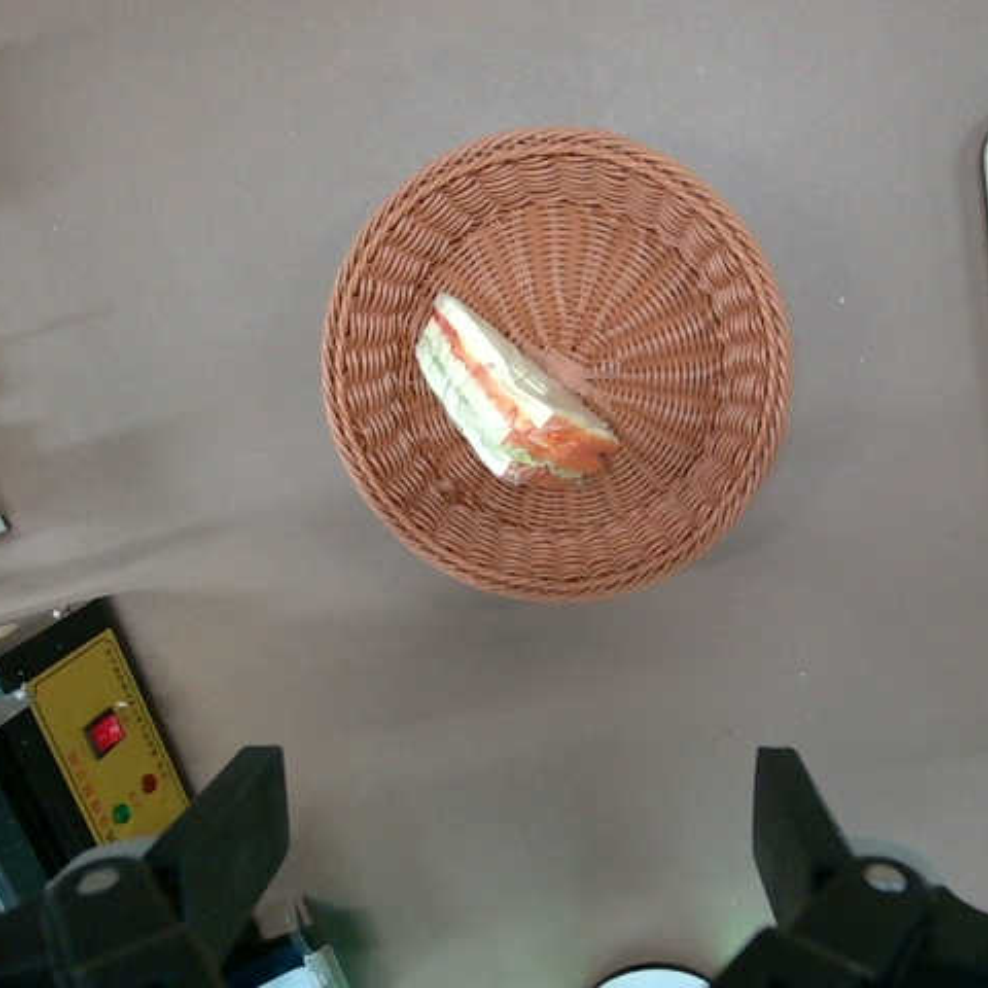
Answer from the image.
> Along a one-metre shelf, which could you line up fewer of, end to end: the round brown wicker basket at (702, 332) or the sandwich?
the round brown wicker basket
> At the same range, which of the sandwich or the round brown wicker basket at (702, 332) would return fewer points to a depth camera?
the sandwich
